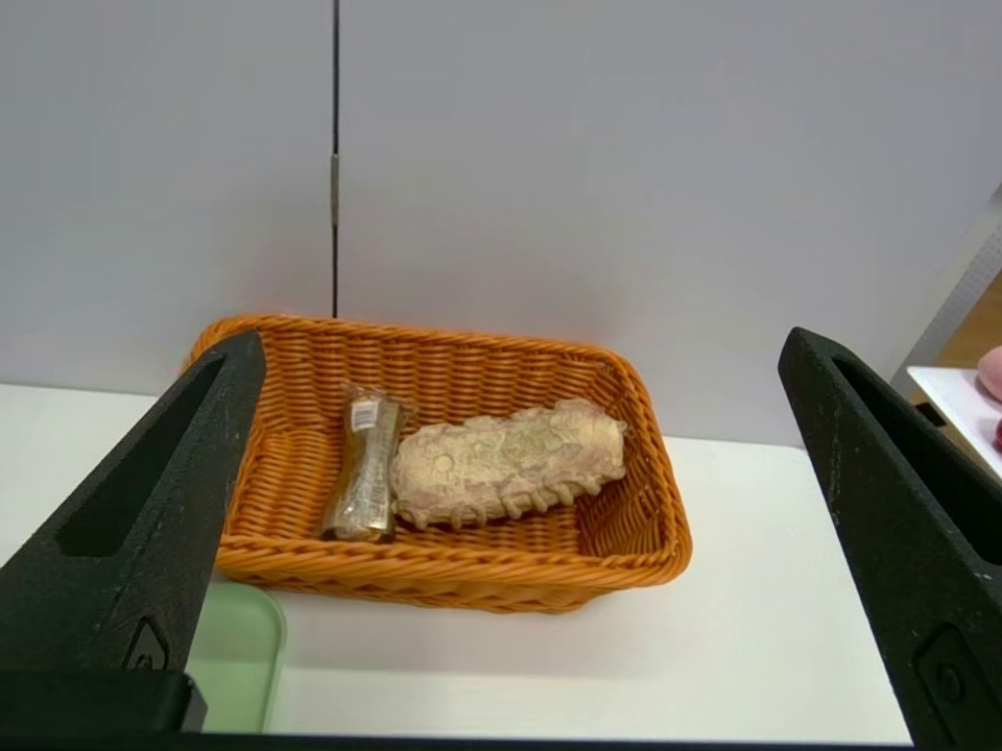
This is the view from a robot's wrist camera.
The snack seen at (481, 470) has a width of 6 centimeters.
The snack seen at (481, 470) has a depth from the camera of 42 centimeters.
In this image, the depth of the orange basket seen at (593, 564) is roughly 34 centimeters.
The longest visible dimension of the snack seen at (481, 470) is 14 centimeters.
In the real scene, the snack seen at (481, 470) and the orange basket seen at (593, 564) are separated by 10 centimeters, point to point.
